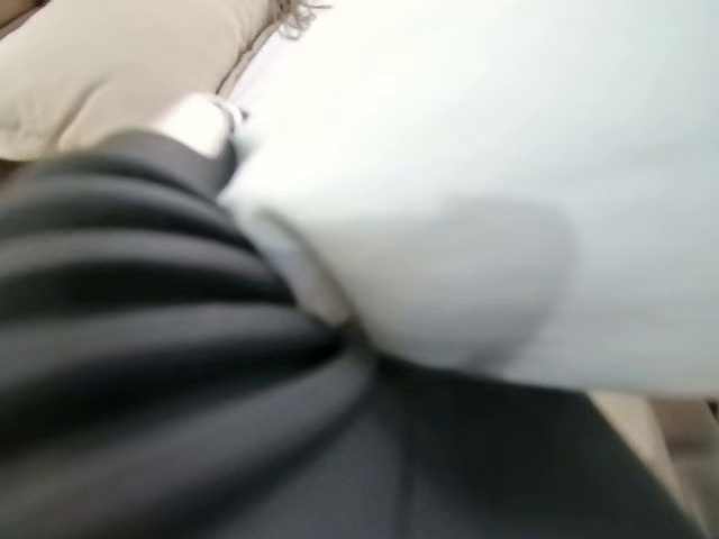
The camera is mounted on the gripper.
the point at (210, 75) depth value: 52.5 centimeters
the point at (157, 20) / the point at (210, 75) distance: 10.0 centimeters
measured depth of the point at (260, 65): 55.3 centimeters
